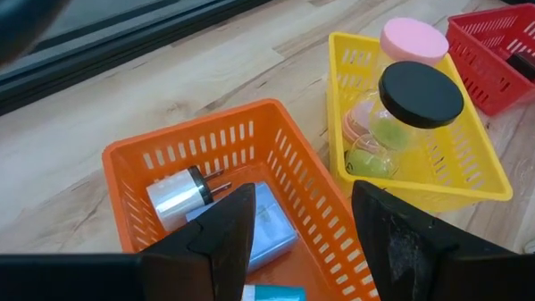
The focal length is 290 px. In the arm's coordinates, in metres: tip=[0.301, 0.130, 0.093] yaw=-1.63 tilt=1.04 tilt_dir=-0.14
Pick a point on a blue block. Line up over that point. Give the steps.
Blue block: pixel (264, 229)
Spot straight below the gripper: (276, 271)
Offset right in the image: about -0.010 m
Offset up in the image: about 0.017 m
Image right, in the arm's axes = (cos(yaw), sin(yaw)) = (cos(-1.63), sin(-1.63)) = (-0.059, -0.998)
Image up, in the arm's axes = (-sin(yaw), cos(yaw)) = (0.998, -0.059)
Move = offset right * image right + offset up * image up = -0.010 * (-0.059, -0.998) + 0.017 * (0.998, -0.059) = (0.018, 0.009) m
New position = tip + move = (0.301, 0.130) + (0.018, 0.009) = (0.319, 0.139) m
Distance to move = sqrt(0.018^2 + 0.009^2) = 0.02012 m
Lined up already (within 0.02 m)? 0.02012 >= 0.02, so no
